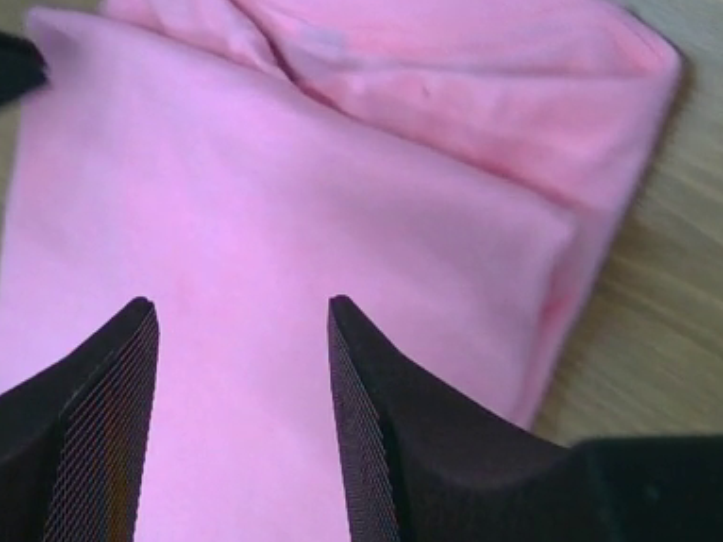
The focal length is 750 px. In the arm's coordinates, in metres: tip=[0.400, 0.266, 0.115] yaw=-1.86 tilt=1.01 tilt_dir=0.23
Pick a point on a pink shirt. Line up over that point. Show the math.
Pink shirt: pixel (259, 140)
Spot straight below the gripper: (416, 273)
Offset right in the image ~ -0.050 m
Offset up in the image ~ 0.039 m
Image right, in the arm's axes = (cos(yaw), sin(yaw)) = (cos(-1.86), sin(-1.86)) = (-0.285, -0.958)
Image up, in the arm's axes = (-sin(yaw), cos(yaw)) = (0.958, -0.285)
Move = offset right * image right + offset up * image up = -0.050 * (-0.285, -0.958) + 0.039 * (0.958, -0.285) = (0.052, 0.037) m
New position = tip + move = (0.400, 0.266) + (0.052, 0.037) = (0.452, 0.303) m
Distance to move = sqrt(0.052**2 + 0.037**2) = 0.064 m
Lined up to begin with (within 0.02 m)? 0.064 >= 0.02, so no
